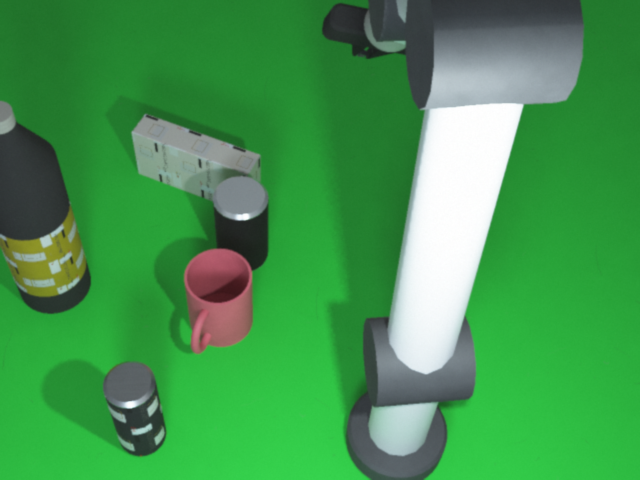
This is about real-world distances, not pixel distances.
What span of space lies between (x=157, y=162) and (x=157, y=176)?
0.102ft

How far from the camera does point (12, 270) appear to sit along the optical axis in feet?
3.53

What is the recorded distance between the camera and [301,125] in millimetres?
1332

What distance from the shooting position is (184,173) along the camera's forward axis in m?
1.22

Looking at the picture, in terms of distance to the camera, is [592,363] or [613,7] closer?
[592,363]

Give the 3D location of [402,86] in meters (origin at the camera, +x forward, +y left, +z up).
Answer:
(1.387, -0.124, 0.231)

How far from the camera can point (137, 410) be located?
93.3cm

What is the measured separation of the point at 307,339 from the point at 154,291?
203 millimetres

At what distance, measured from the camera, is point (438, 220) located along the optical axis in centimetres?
69.2

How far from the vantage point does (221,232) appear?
3.669ft

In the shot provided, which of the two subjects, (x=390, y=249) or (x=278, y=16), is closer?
(x=390, y=249)

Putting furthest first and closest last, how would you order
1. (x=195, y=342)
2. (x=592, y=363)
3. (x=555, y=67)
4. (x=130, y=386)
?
(x=592, y=363) > (x=195, y=342) > (x=130, y=386) > (x=555, y=67)

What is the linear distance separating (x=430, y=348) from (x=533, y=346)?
357 mm

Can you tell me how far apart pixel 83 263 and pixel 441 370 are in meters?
0.48

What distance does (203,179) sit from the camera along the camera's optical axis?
3.978 ft

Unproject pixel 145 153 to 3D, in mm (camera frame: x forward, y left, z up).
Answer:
(1221, 231, 115)

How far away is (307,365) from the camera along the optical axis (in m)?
1.11
